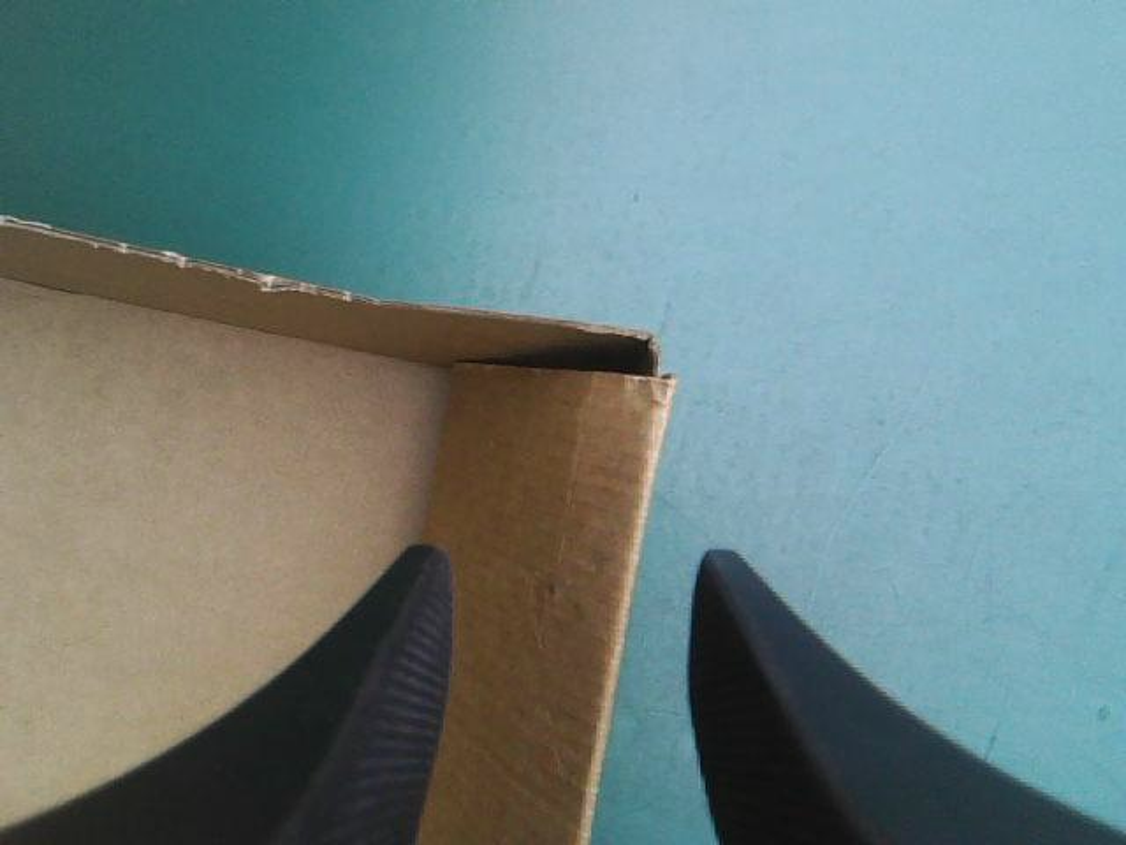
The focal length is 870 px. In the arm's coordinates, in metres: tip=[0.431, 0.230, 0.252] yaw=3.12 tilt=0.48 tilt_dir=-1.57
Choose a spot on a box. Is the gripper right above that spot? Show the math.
Box: at (229, 440)
Where the gripper would land: (569, 567)
Offset right in the image ≈ -0.107 m
Offset up in the image ≈ 0.030 m
Image right, in the arm's axes = (cos(yaw), sin(yaw)) = (cos(3.12), sin(3.12)) = (-1.000, 0.022)
Image up, in the arm's axes = (-sin(yaw), cos(yaw)) = (-0.022, -1.000)
Move = offset right × image right + offset up × image up = -0.107 × (-1.000, 0.022) + 0.030 × (-0.022, -1.000) = (0.106, -0.032) m
Target = tip + move = (0.431, 0.230) + (0.106, -0.032) = (0.537, 0.198) m
Distance to move = √(0.106² + (-0.032)²) = 0.111 m
Lined up (within 0.02 m)? 0.111 ≥ 0.02, so no
